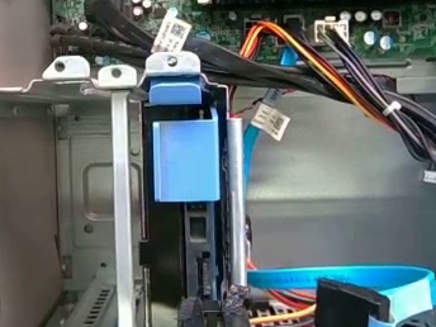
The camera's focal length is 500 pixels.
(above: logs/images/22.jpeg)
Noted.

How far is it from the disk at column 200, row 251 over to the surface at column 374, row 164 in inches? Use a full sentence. The estimated distance from the surface at column 374, row 164 to the disk at column 200, row 251 is 7.5 inches.
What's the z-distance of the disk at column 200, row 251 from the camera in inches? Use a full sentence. The distance from the camera to the disk at column 200, row 251 is 6.7 inches.
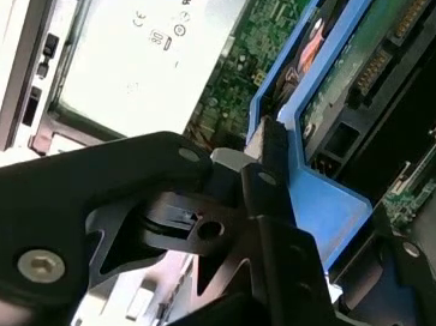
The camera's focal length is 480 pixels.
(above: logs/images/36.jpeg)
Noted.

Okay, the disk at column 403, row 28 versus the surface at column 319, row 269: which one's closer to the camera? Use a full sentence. For the disk at column 403, row 28 versus the surface at column 319, row 269, closer to the camera is the surface at column 319, row 269.
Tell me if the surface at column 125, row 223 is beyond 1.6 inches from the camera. Yes.
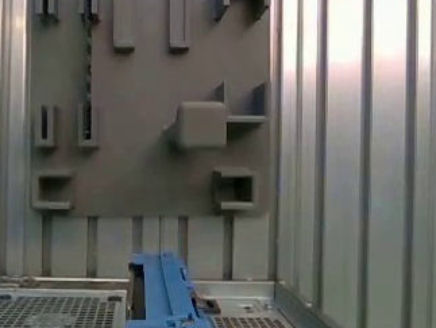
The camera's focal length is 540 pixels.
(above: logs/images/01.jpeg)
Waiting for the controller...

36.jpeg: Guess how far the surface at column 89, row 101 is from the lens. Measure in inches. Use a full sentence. The surface at column 89, row 101 is at a depth of 12.1 inches.
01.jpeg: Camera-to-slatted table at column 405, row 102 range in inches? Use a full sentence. The slatted table at column 405, row 102 appears at a camera distance of 19.7 inches.
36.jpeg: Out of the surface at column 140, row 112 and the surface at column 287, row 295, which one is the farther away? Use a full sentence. Between the surface at column 287, row 295 and the surface at column 140, row 112, the one that lies farther from the camera is the surface at column 140, row 112.
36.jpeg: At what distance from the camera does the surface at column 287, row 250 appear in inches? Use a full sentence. Looking through the camera, the surface at column 287, row 250 is about 3.4 inches away.
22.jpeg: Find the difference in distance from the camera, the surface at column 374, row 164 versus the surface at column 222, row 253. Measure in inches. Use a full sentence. The offset in depth of the surface at column 374, row 164 relative to the surface at column 222, row 253 is 5.9 inches.
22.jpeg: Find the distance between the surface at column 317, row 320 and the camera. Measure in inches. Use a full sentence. The distance between the lens and the surface at column 317, row 320 is 5.2 inches.
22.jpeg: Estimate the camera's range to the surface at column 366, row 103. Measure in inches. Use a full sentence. The camera sees the surface at column 366, row 103 at a depth of 9.8 inches.
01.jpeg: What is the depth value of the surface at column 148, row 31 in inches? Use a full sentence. The picture puts the surface at column 148, row 31 at a depth of 17.8 inches.
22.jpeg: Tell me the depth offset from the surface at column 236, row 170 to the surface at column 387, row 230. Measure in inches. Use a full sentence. The camera's distance to the surface at column 387, row 230 is greater than its distance to the surface at column 236, row 170 by 6.1 inches.
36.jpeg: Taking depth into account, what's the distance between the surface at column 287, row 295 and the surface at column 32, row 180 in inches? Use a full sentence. distance from the surface at column 287, row 295 to the surface at column 32, row 180 is roughly 1.9 inches
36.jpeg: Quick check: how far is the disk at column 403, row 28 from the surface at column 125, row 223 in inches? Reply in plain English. Straight-line distance, the disk at column 403, row 28 to the surface at column 125, row 223: 3.4 inches.
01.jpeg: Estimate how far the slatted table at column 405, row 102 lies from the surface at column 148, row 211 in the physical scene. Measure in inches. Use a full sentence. A straight line from the surface at column 148, row 211 to the slatted table at column 405, row 102 would be 9.7 inches long.
